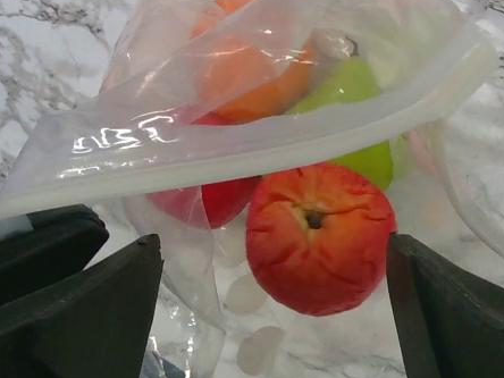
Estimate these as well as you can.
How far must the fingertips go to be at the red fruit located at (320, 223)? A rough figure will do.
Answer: 28 millimeters
